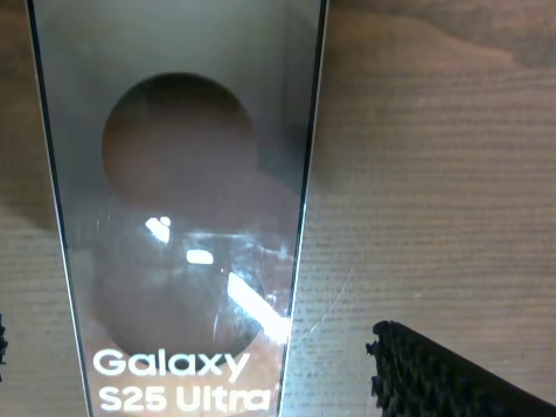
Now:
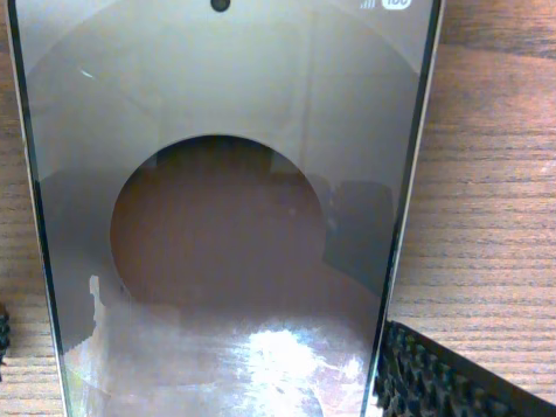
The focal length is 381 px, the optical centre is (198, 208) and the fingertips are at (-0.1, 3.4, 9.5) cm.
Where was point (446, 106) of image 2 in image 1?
[346, 56]
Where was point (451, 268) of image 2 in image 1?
[359, 179]
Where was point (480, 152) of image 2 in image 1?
[372, 90]
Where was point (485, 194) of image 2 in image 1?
[378, 122]
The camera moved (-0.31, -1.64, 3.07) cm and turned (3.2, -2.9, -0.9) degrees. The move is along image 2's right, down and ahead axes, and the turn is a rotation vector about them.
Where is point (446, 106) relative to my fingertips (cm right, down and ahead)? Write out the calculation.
Same point in image 1: (346, 56)
Lens distortion: small
With the camera's turn undone = (346, 56) rotated by (-3.2, 2.9, 0.9) degrees = (368, 80)
Disparity in x = 368 - 446 = -78 px
Pixels from centre = 368 - 198 = 170 px
Depth = (focal length × move right - pixels from centre × move ahead) / disparity = (381 × (-0.31) - 170 × 3.07) / (-78) = (-118.11 - 521.9) / (-78) = -640.01 / (-78) = 8.2 cm
Right of the camera = (x - centre x) × depth / focal length = (446 - 198) × 8.2 / 381 = 5.3 cm
Down from the camera = (y - centre y) × depth / focal length = (106 - 208) × 8.2 / 381 = -2.2 cm
Offset = (right, down, depth) - fingertips = (5.3, -2.2, 8.2) - (-0.1, 3.4, 9.5) = (5.4, -5.6, -1.3) cm
If I closed now, would that point be between the fingertips? no
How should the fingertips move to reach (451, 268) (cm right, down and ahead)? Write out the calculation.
Same point in image 1: (359, 179)
Lens distortion: small
With the camera's turn undone = (359, 179) rotated by (-3.2, 2.9, 0.9) degrees = (382, 203)
Disparity in x = 382 - 451 = -69 px
Pixels from centre = 382 - 198 = 184 px
Depth = (focal length × move right - pixels from centre × move ahead) / disparity = (381 × (-0.31) - 184 × 3.07) / (-69) = (-118.11 - 564.88) / (-69) = -682.99 / (-69) = 9.9 cm
Right of the camera = (x - centre x) × depth / focal length = (451 - 198) × 9.9 / 381 = 6.6 cm
Down from the camera = (y - centre y) × depth / focal length = (268 - 208) × 9.9 / 381 = 1.6 cm
Offset = (right, down, depth) - fingertips = (6.6, 1.6, 9.9) - (-0.1, 3.4, 9.5) = (6.7, -1.8, 0.4) cm
If I closed now, would that point be between the fingertips? no
